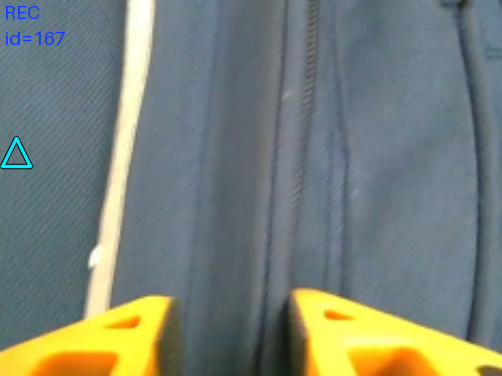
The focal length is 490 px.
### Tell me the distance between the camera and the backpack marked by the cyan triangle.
5.4 in

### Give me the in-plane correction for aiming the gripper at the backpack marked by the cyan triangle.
2.4 in left and 0.3 in up

